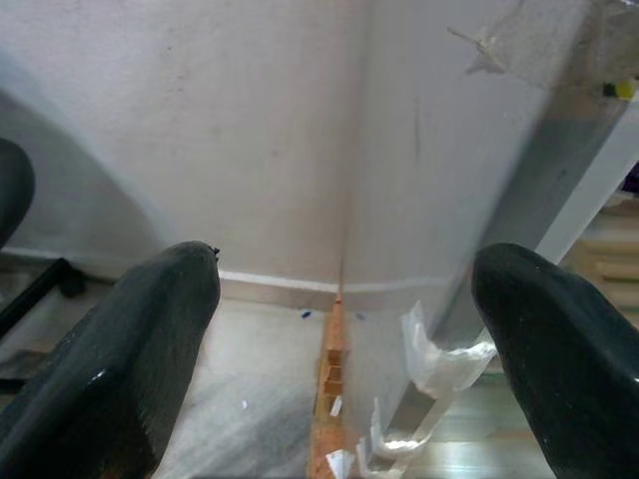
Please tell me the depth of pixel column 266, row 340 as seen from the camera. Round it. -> 86 centimetres
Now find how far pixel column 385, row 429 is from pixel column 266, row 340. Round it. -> 64 centimetres
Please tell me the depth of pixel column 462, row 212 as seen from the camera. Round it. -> 12 centimetres
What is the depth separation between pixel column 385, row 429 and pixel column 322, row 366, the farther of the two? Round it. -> 53 centimetres
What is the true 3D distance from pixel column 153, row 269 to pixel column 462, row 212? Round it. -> 9 centimetres
